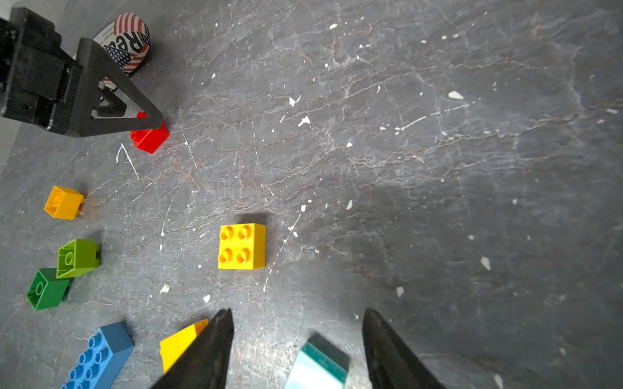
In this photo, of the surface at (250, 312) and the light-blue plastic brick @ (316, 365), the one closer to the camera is the light-blue plastic brick @ (316, 365).
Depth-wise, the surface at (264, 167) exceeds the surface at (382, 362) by 129 mm.
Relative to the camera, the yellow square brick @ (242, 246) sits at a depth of 167 mm.
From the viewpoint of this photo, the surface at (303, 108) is 196 mm away.
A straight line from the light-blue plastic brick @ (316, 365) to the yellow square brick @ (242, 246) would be 89 mm long.
